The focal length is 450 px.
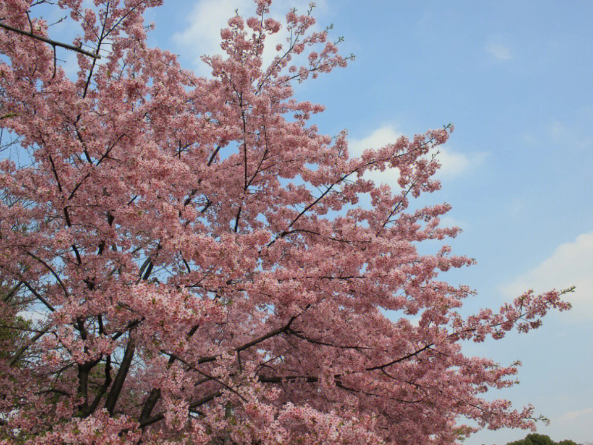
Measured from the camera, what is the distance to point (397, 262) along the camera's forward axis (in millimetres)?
9655

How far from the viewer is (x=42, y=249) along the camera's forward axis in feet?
29.1

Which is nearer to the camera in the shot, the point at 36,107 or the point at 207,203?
the point at 36,107

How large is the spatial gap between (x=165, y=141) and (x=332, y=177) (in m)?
4.48

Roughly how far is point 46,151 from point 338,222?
6655 mm

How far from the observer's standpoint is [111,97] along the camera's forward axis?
26.5 feet

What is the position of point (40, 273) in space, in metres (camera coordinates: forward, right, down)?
(9.38, -5.26, 1.05)

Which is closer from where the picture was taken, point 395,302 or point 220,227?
point 395,302

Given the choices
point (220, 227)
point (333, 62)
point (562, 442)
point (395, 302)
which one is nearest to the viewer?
point (395, 302)

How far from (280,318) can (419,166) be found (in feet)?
15.5

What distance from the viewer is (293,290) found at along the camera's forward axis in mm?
8206

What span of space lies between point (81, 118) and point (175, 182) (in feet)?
6.61

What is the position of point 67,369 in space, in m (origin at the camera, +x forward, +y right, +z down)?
(11.53, -5.79, 3.71)

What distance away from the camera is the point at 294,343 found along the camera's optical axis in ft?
34.7

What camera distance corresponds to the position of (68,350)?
7.70m

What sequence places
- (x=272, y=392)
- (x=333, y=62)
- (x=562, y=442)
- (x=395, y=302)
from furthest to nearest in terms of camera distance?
(x=562, y=442)
(x=333, y=62)
(x=395, y=302)
(x=272, y=392)

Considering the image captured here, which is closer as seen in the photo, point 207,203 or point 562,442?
point 207,203

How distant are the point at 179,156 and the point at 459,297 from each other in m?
7.61

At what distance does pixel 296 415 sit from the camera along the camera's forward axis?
24.4 feet

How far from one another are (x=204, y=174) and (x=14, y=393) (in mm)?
5974

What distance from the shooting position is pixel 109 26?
10603 millimetres

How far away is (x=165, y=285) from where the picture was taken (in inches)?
297

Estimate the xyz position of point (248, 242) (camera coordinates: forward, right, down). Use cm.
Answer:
(917, -98, 41)
